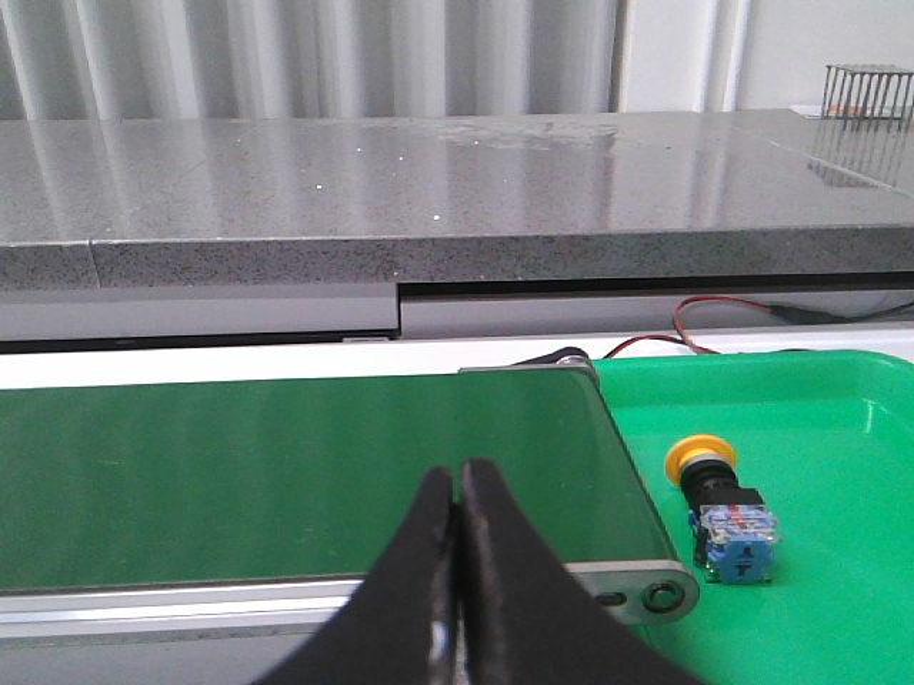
Does the green conveyor belt at (287, 478) lie on the left-hand or right-hand side of the gripper? Answer in a sentence. -> To reach the green conveyor belt at (287, 478), the hand has to go left.
In the direction the gripper is pointing, how far off is the button at (724, 511) (centimeters)? A rough figure will do. Answer in a sentence. -> In the pointing direction, the distance still to close between the jaws and the button at (724, 511) is 19cm.
Looking at the image, how far left or right of the fingertips is the green tray at (829, 430) (centimeters)? A rough figure will do. Answer in a sentence. -> Relative to the jaws, the side-to-side position of the green tray at (829, 430) is 24cm right.
Is the target, the button at (724, 511), left or right of where the fingers are? Tell me briefly. -> The button at (724, 511) is positioned to the gripper's right.
Tell me the distance between the camera and the green tray at (829, 430). (in centimeters) A rough figure will do. Answer in a sentence. -> The estimated depth of the green tray at (829, 430) from the camera is 46cm.
how far ahead of the gripper tips is the green conveyor belt at (287, 478) along its axis
(in centimeters) A rough figure will do. Answer in a sentence. -> Counting only the direction the gripper points, the green conveyor belt at (287, 478) is ahead of the jaw tips by 17cm.
